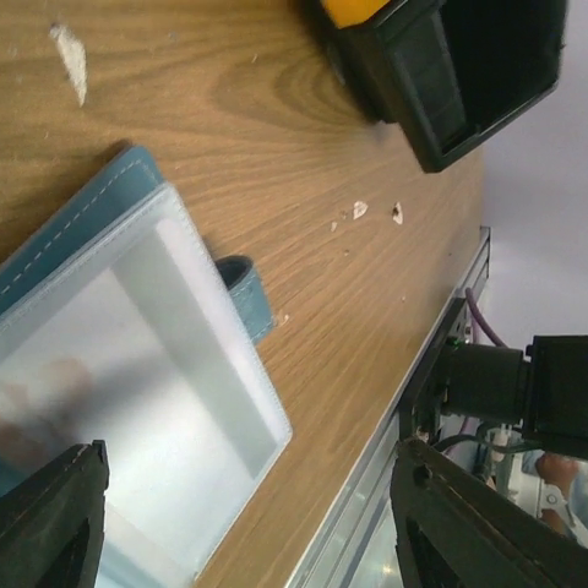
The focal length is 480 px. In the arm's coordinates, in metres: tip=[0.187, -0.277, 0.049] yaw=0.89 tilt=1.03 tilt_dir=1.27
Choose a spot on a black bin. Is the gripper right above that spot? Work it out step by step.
Black bin: pixel (448, 70)
Spot straight below the gripper: (158, 444)
Gap right in the image ~ 0.132 m
Gap up in the image ~ 0.110 m
Image right, in the arm's axes = (cos(yaw), sin(yaw)) = (cos(0.89), sin(0.89)) = (0.629, 0.777)
Image up, in the arm's axes = (-sin(yaw), cos(yaw)) = (-0.777, 0.629)
Move = gap right * image right + gap up * image up = 0.132 * (0.629, 0.777) + 0.110 * (-0.777, 0.629) = (-0.002, 0.172) m
Goal = tip + move = (0.187, -0.277) + (-0.002, 0.172) = (0.185, -0.105) m
Length of the move = sqrt((-0.002)**2 + 0.172**2) = 0.172 m
Lined up (within 0.02 m)? 0.172 >= 0.02, so no
